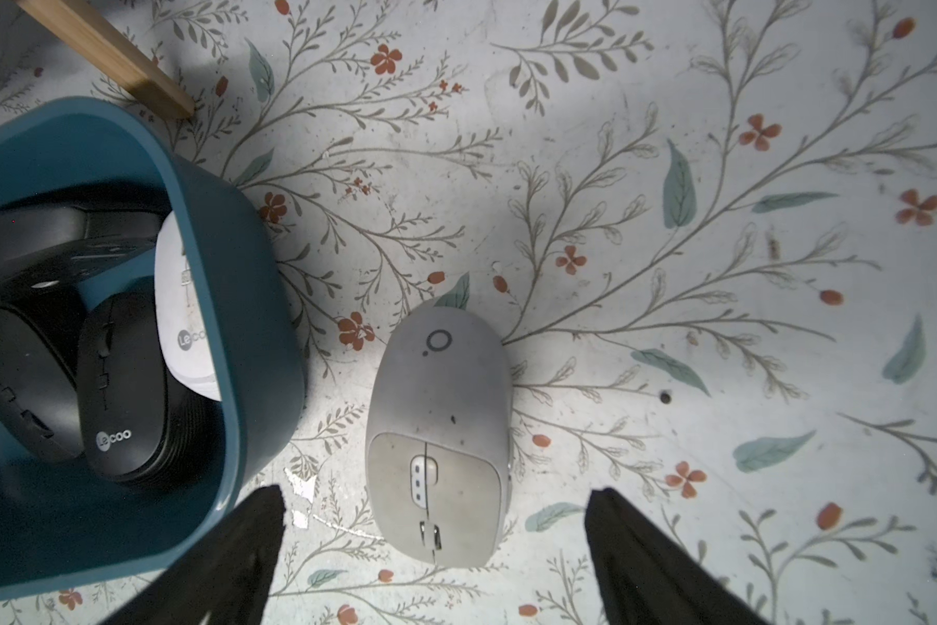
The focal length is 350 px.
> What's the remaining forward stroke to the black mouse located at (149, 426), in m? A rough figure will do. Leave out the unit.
0.06
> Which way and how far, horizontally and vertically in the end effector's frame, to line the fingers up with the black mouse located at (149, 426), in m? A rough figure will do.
left by 0.14 and down by 0.03
